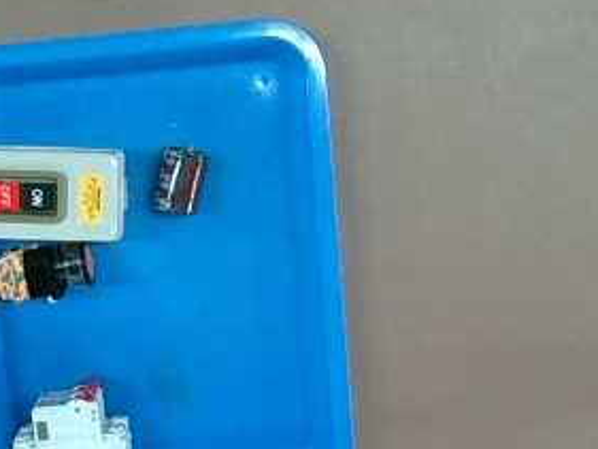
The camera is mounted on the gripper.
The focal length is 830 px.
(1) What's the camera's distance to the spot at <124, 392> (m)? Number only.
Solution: 0.576
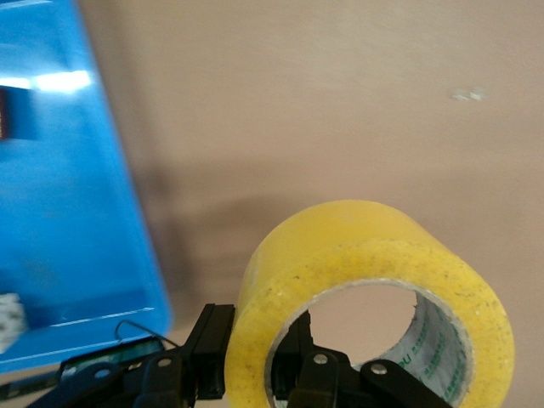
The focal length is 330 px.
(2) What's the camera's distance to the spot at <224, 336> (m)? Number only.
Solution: 0.121
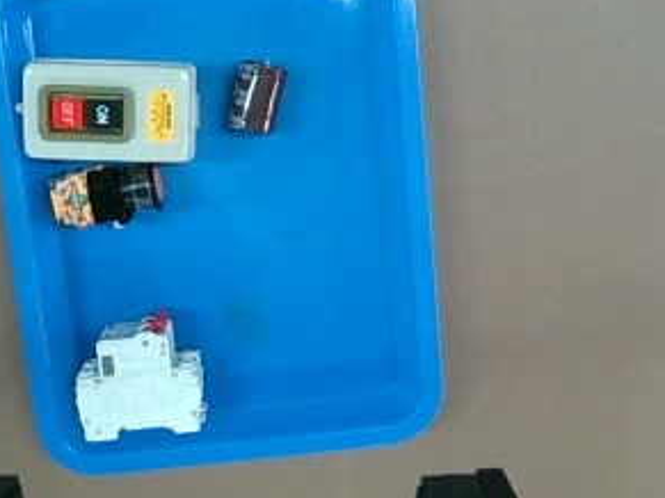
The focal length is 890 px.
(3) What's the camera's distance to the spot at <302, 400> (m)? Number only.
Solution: 0.605
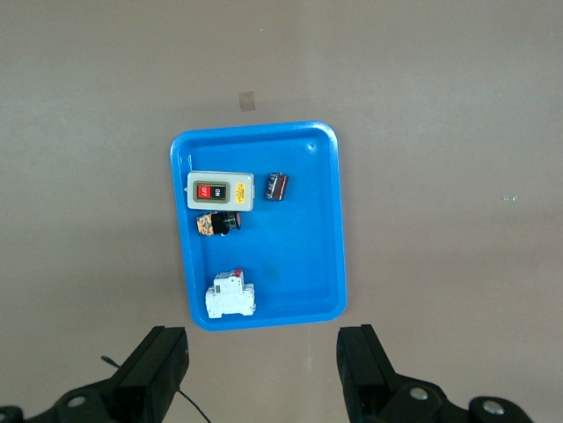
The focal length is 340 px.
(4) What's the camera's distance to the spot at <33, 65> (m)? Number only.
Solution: 0.532
